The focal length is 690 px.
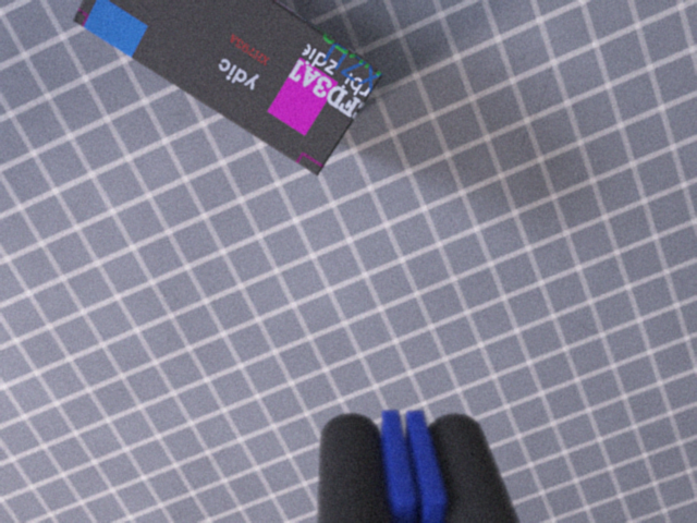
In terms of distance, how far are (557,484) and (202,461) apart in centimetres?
18.2

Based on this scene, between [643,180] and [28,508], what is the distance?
341 mm

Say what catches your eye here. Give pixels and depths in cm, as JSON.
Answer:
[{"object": "box", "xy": [246, 65], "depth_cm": 21.1}]

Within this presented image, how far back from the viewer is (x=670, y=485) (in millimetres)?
356

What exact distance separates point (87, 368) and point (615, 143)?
0.868ft

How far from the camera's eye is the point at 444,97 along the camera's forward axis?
11.59 inches

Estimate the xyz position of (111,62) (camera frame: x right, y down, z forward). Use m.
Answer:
(-0.099, -0.083, 0.289)

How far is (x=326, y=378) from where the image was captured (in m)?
0.336

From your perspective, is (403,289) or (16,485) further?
(16,485)

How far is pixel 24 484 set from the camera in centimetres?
35.3

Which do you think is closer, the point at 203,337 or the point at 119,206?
the point at 119,206

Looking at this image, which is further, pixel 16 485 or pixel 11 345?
pixel 16 485

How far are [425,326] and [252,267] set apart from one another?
8.6cm

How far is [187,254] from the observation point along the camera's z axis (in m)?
0.315

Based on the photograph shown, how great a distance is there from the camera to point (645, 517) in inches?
14.27

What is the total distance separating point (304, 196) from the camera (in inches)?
12.10

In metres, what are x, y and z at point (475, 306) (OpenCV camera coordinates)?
(0.059, 0.021, 0.325)

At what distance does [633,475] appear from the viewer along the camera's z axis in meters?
0.354
